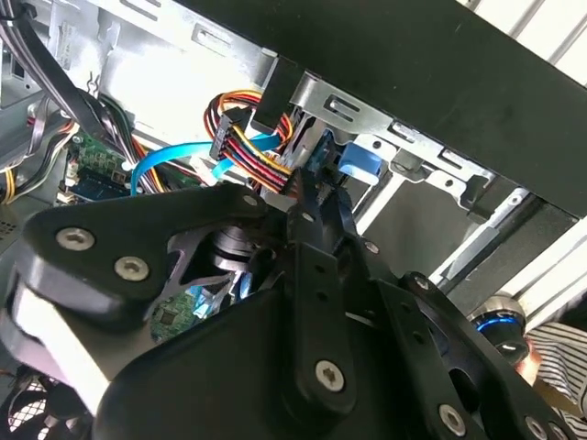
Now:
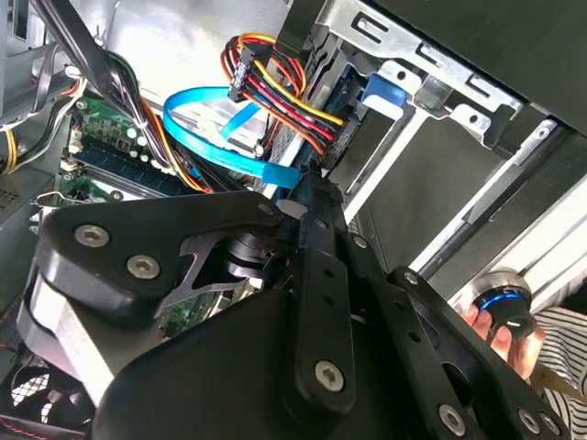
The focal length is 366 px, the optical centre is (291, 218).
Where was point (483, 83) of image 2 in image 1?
[455, 156]
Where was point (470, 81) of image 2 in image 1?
[442, 154]
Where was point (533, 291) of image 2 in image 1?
[527, 313]
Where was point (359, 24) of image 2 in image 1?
[332, 104]
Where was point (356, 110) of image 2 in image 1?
[333, 173]
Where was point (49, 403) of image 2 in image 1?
[46, 428]
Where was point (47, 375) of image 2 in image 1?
[44, 399]
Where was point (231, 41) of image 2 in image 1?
[213, 101]
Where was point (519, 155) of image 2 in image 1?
[494, 219]
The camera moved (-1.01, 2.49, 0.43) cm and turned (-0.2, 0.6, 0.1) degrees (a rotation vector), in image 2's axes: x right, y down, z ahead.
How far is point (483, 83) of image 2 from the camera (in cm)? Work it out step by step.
In image 1: (455, 156)
Lens distortion: small
Corrected for the turn = (455, 156) rotated by (0.2, -0.6, -0.1) degrees = (450, 155)
Parallax in y = 155 - 83 = 72 px
Pixels from centre = 155 - 218 = -63 px
Depth = (focal length * move down - pixels from centre * move ahead) / parallax = (366 * 2.49 - (-63) * 0.43) / 72 = (911.34 - (-27.09)) / 72 = 938.43 / 72 = 13.0 cm
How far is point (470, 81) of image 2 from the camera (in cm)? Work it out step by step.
In image 1: (442, 154)
Lens distortion: small
Corrected for the turn = (442, 154) rotated by (0.2, -0.6, -0.1) degrees = (438, 153)
Parallax in y = 153 - 81 = 72 px
Pixels from centre = 153 - 218 = -65 px
Depth = (focal length * move down - pixels from centre * move ahead) / parallax = (366 * 2.49 - (-65) * 0.43) / 72 = (911.34 - (-27.95)) / 72 = 939.29 / 72 = 13.0 cm
